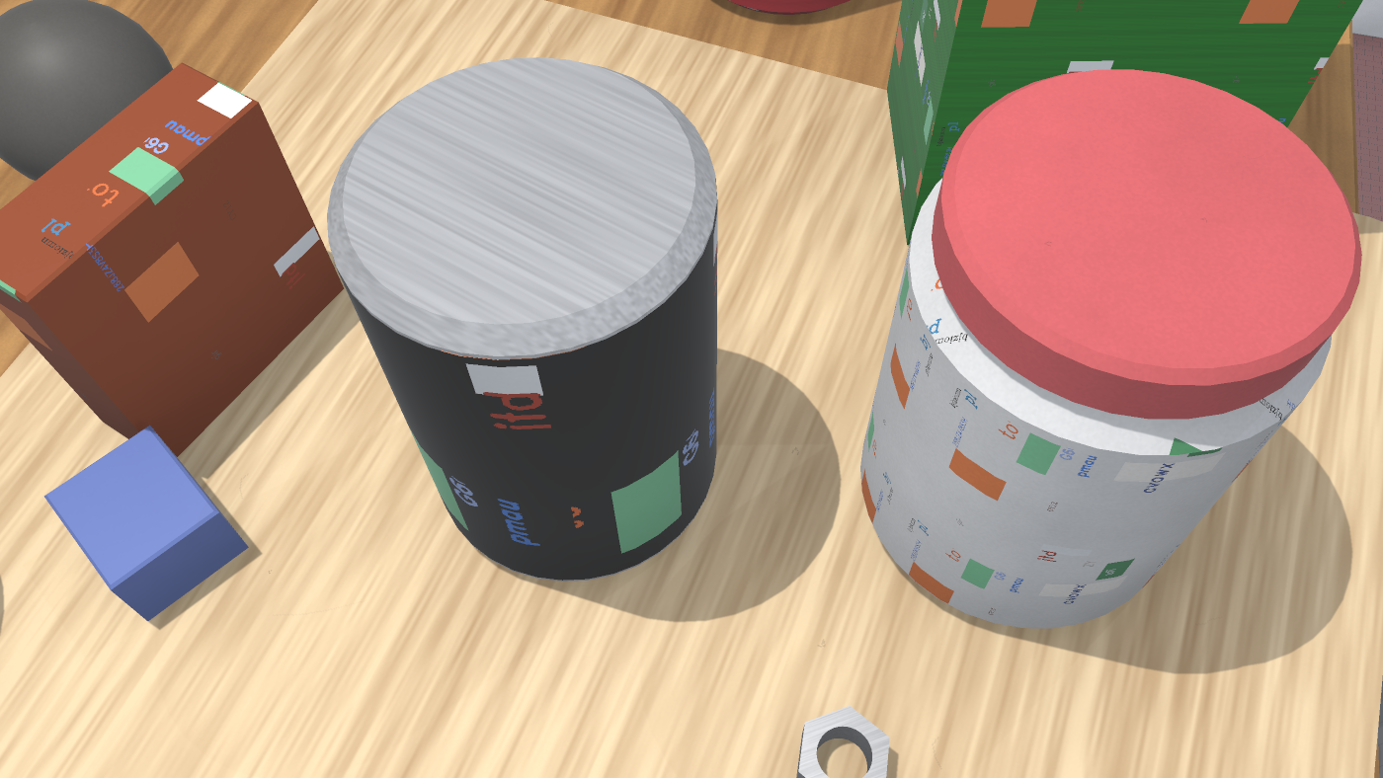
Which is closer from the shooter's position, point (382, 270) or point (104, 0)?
point (382, 270)

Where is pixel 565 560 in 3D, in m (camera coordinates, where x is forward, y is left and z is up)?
(0.273, 0.030, -0.041)

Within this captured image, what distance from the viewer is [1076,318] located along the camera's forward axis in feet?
0.626

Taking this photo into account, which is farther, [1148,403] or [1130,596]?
[1130,596]

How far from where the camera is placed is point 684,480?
0.881 feet

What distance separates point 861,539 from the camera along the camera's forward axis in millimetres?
293

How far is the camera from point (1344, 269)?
19.5 centimetres

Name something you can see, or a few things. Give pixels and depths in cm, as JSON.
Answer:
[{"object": "box", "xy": [165, 259], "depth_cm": 27.2}, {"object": "jar", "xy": [1097, 338], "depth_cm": 18.9}]

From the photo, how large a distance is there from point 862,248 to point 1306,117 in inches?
6.15

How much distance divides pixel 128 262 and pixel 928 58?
20.7 centimetres

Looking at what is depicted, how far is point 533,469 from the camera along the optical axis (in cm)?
23.3

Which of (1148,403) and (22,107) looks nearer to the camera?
(1148,403)

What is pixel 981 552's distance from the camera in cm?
24.9

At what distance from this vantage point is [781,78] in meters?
0.382

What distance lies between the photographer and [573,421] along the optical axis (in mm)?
219

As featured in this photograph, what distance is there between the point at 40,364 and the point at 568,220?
7.99 inches

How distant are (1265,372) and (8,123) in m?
0.322

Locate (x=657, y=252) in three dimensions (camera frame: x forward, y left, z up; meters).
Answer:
(0.204, 0.006, 0.024)
